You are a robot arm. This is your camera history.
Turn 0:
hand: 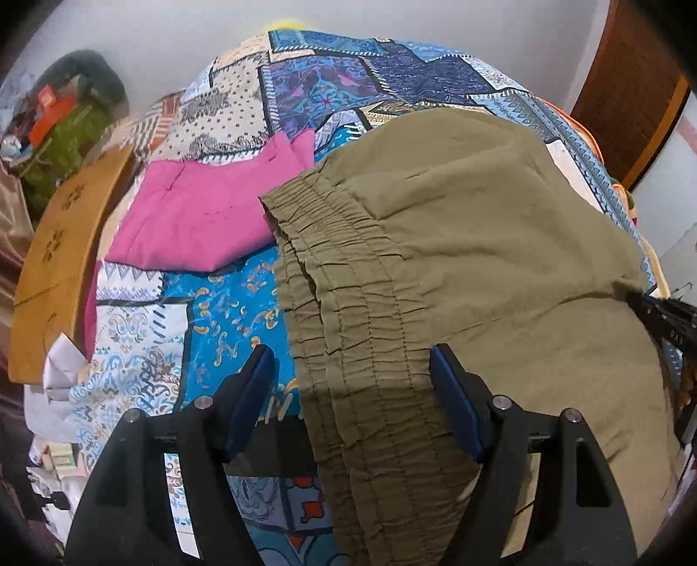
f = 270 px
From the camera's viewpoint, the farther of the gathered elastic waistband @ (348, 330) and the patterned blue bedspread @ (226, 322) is the patterned blue bedspread.
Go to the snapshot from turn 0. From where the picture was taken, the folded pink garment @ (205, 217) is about 246 mm away.
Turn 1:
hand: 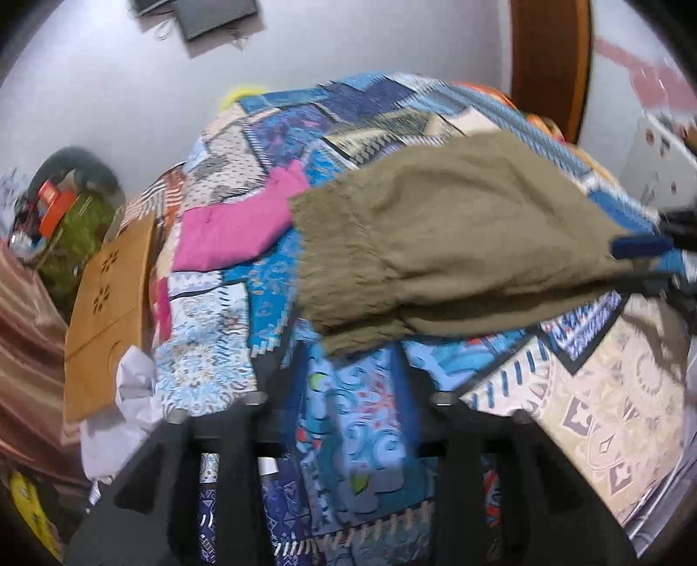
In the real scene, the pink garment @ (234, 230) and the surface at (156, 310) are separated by 230 mm, point to point.
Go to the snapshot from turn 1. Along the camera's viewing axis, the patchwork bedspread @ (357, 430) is 136 mm out.
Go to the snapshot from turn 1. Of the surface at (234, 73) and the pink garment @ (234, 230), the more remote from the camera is the surface at (234, 73).
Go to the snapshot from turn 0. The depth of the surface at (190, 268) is 230 mm.
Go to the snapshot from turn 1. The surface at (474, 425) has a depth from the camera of 65 mm.
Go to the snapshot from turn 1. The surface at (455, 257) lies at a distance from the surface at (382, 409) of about 94 mm.
